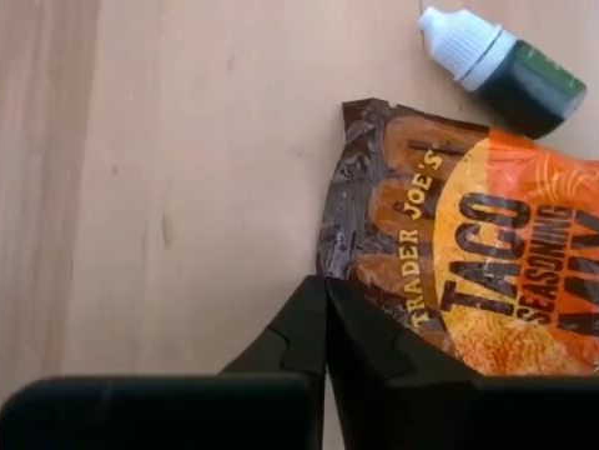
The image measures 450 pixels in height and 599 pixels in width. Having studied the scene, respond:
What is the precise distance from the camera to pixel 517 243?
3.70 inches

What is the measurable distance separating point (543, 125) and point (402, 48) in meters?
0.042

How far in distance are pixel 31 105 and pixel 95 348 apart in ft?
0.194

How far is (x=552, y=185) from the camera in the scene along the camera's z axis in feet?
0.313

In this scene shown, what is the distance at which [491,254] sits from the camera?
9.4 cm

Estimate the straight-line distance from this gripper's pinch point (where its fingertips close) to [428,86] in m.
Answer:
0.064

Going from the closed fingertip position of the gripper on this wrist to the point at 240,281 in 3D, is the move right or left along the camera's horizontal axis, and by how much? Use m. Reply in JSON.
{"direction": "left", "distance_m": 0.021}

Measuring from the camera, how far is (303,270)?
0.100m

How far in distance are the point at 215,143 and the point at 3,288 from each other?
0.059 m

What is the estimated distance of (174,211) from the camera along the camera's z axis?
0.317 feet

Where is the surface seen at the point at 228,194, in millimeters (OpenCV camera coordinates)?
(-17, -7, 99)

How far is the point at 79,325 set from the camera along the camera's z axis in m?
0.091

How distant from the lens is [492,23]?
115 mm

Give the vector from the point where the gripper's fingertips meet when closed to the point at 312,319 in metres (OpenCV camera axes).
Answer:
(-0.004, -0.002, -0.030)

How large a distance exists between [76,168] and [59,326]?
37mm

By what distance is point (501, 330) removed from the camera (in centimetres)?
9.2

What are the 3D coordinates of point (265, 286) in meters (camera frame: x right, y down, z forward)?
(-0.008, 0.015, 0.098)

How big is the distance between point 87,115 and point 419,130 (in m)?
0.081

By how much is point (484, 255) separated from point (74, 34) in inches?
4.40

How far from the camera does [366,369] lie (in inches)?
2.59

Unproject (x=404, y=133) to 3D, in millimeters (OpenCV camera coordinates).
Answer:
(26, -23, 101)
